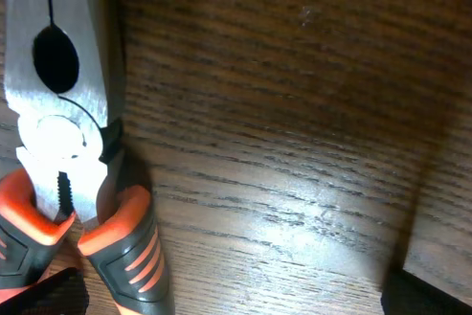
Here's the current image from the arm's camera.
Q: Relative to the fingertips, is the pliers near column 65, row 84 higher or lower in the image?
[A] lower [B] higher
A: B
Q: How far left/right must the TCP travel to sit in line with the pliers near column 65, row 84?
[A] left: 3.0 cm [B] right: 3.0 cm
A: A
